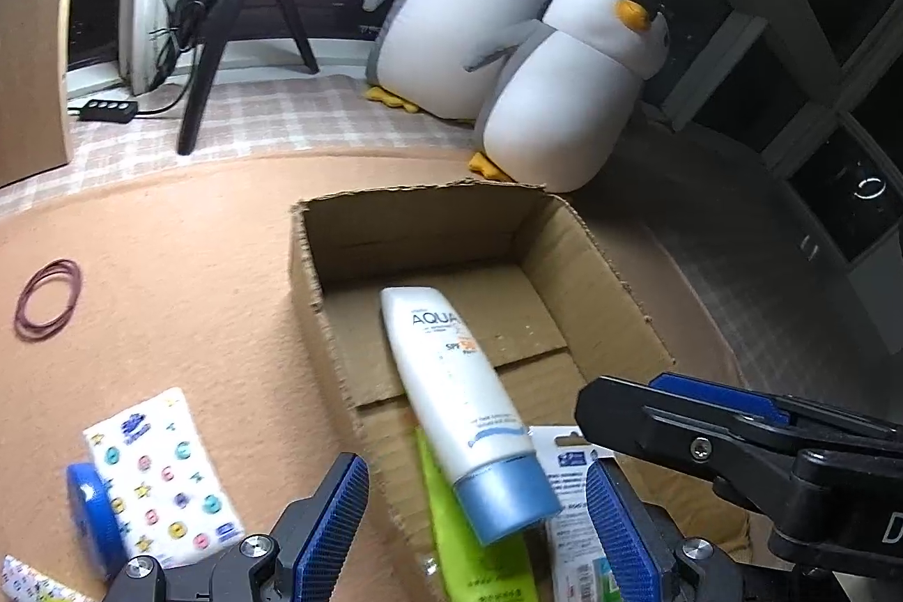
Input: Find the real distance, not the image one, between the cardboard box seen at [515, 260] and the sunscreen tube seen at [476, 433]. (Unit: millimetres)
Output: They're about 160 millimetres apart.
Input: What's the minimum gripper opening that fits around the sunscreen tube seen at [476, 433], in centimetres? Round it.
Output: roughly 4 centimetres
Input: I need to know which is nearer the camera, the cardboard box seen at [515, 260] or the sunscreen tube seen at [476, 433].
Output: The sunscreen tube, it seems.
